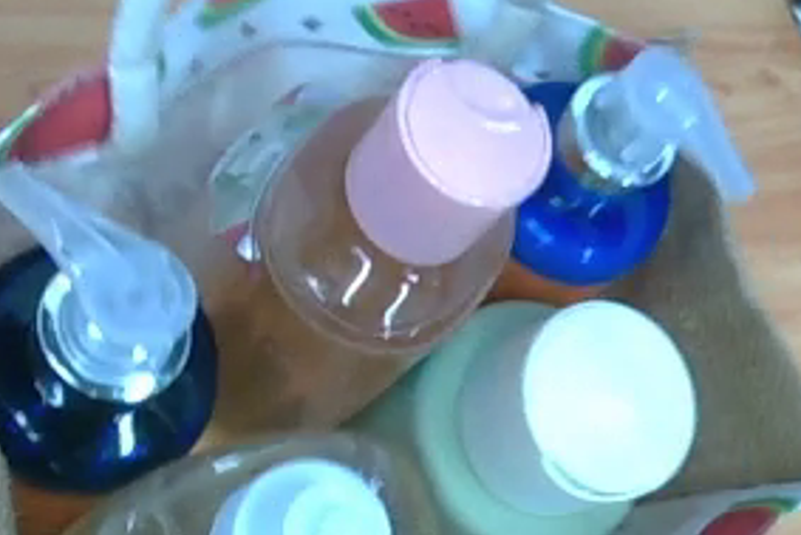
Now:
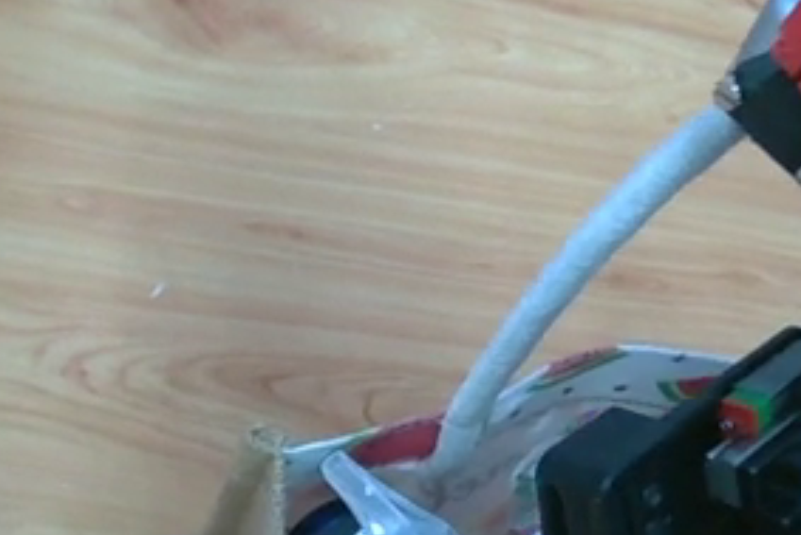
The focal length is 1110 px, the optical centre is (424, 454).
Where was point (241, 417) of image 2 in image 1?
out of view
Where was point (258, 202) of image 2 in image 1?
out of view
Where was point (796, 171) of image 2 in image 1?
moved
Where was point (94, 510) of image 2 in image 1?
out of view
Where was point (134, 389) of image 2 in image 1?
out of view
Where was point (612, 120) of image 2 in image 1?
out of view
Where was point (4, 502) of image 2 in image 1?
out of view
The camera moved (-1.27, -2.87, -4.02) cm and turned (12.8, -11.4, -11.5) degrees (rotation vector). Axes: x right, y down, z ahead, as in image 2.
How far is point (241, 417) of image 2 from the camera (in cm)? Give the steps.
Same point in image 1: out of view, so can't triangulate
Depth: about 43.2 cm
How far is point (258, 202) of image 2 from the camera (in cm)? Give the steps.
Same point in image 1: out of view, so can't triangulate
Depth: about 46.0 cm
